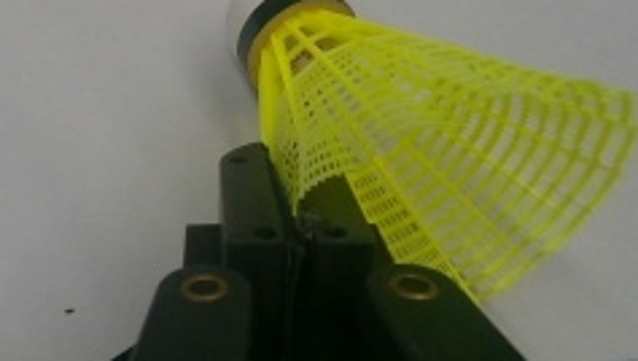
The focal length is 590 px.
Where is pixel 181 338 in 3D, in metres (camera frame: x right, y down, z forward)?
(-0.014, 0.016, 0.060)

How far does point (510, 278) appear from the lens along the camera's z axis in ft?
0.39

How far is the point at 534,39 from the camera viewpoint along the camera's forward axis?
175 millimetres

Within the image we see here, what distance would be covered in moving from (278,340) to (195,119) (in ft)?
0.23

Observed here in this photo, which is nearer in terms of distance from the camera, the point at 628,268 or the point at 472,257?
the point at 472,257

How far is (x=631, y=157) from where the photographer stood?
0.16 metres

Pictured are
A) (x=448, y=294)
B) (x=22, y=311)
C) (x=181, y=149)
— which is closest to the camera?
(x=448, y=294)

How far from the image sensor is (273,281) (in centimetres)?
7.6

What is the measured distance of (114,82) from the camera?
13.2 cm

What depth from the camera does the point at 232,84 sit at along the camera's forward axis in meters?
0.14

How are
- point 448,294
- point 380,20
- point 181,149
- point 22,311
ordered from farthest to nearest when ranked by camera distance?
point 380,20 → point 181,149 → point 22,311 → point 448,294

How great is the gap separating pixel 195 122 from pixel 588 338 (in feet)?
0.32

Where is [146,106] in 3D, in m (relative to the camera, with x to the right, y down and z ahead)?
(-0.040, -0.017, 0.131)

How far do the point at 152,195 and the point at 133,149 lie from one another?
1.2 centimetres

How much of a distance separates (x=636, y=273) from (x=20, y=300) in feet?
0.44

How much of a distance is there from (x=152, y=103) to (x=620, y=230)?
114 mm

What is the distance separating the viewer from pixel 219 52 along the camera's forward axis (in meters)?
0.14

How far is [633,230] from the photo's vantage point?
152 mm

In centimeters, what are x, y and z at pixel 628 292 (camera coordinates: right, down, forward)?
(6.8, 2.5, 14.3)

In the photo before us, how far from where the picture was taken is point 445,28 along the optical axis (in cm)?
16.9

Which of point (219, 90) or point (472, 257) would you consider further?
point (219, 90)

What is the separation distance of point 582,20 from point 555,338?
100mm
